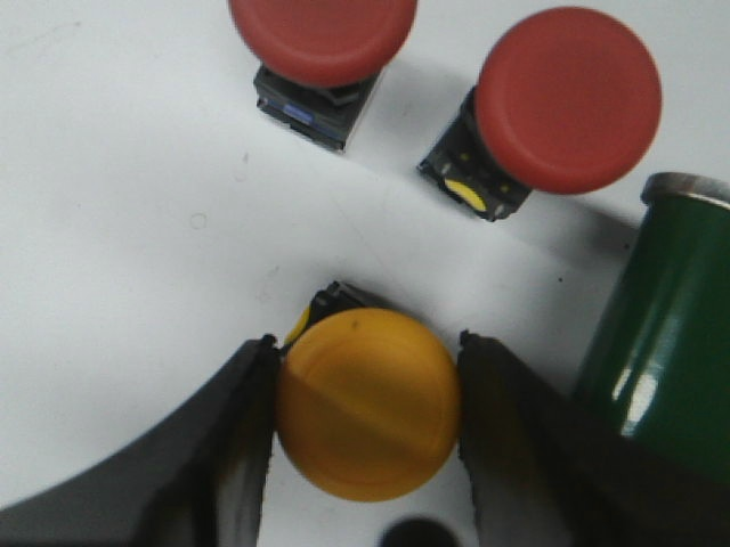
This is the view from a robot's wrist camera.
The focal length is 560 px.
Query: Is the red button located at (x=568, y=96) narrow enough to fit between fingers with a 7 centimeters opening?
1) Yes
2) No
Result: 1)
Query: Which side of the image would the yellow button located at (x=368, y=401) move toward on its way to the red button located at (x=568, y=96), the left or the right?
1) left
2) right
Result: 2)
Query: Up or down: where is the yellow button located at (x=368, y=401) in the image relative to the red button located at (x=568, y=96)?
1) up
2) down
Result: 2)
Query: Is the yellow button located at (x=368, y=401) narrow enough for a parallel gripper with a 8 centimeters stroke?
1) No
2) Yes
Result: 2)
